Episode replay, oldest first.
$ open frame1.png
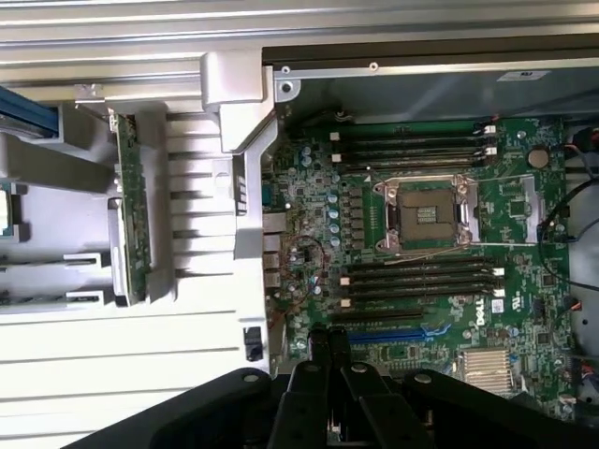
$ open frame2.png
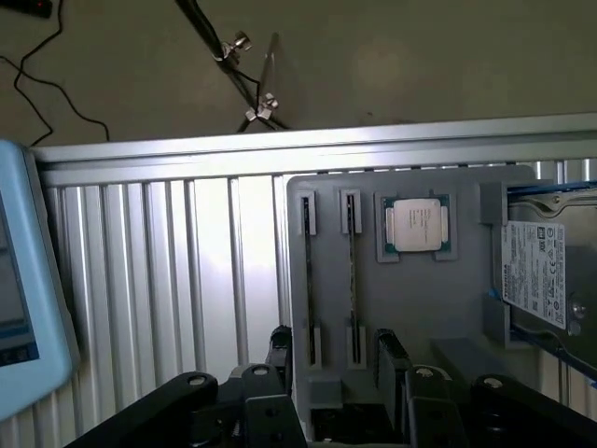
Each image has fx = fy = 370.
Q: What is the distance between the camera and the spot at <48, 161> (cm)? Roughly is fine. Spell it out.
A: thirty-three centimetres
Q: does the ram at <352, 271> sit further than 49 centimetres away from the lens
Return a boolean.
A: false
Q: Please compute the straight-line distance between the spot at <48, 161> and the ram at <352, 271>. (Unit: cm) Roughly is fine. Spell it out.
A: twenty-nine centimetres
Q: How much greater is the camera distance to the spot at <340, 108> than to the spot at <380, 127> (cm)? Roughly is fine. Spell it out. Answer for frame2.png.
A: eighty-five centimetres
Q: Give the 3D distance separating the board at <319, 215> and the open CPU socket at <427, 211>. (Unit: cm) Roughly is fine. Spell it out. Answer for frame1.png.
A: ten centimetres
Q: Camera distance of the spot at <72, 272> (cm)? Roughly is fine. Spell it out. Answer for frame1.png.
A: thirty-six centimetres
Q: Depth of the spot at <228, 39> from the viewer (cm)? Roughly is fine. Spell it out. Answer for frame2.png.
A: one hundred eighteen centimetres
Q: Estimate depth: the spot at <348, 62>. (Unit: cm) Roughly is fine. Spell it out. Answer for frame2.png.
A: one hundred sixteen centimetres
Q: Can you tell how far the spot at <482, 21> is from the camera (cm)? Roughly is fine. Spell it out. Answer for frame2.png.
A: one hundred fourteen centimetres
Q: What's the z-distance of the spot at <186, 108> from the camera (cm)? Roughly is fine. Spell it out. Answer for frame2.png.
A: one hundred twenty centimetres
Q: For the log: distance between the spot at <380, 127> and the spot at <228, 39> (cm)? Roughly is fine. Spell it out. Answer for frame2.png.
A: one hundred five centimetres
